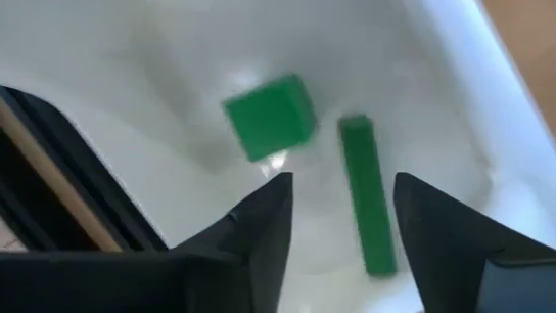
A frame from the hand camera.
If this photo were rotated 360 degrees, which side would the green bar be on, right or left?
right

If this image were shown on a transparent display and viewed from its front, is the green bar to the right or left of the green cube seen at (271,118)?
right

